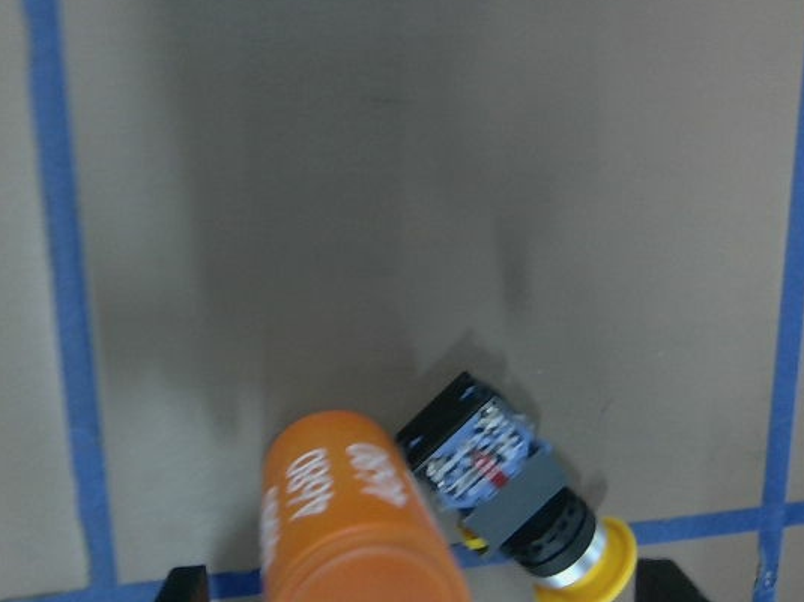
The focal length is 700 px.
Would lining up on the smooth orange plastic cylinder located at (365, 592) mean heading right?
no

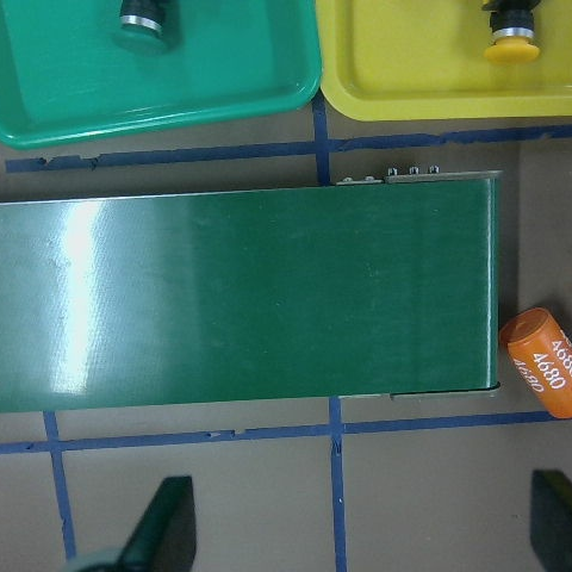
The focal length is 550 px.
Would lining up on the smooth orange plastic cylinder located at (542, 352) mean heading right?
yes

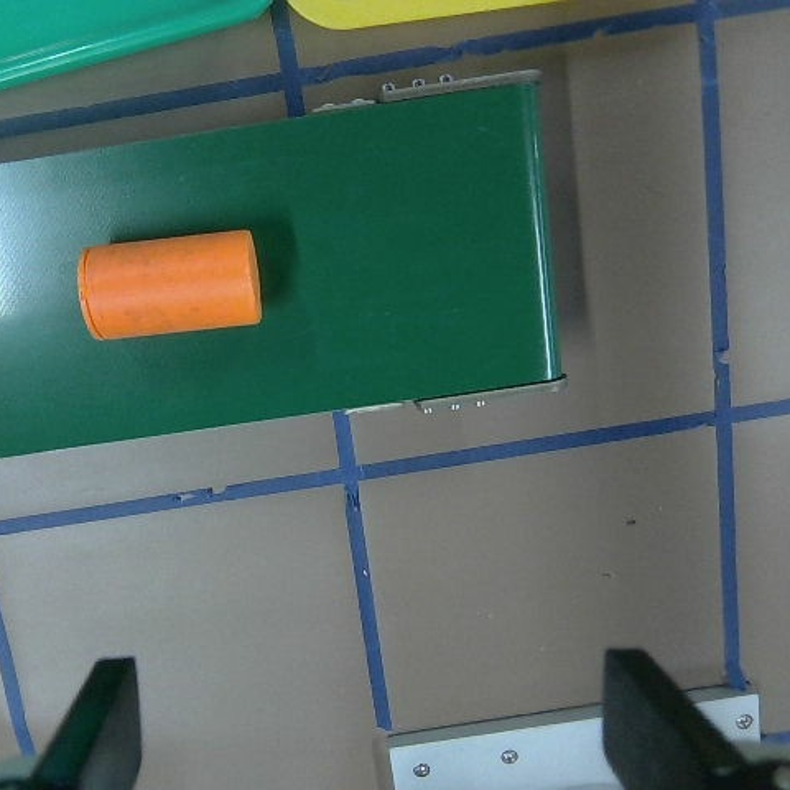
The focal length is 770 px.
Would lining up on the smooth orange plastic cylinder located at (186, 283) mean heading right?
no

